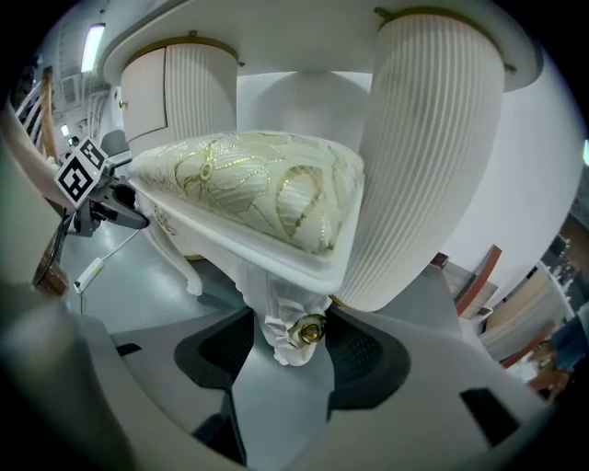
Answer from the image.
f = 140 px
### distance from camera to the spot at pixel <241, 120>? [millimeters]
485

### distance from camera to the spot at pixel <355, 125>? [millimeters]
449

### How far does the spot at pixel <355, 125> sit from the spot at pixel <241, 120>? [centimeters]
49.2

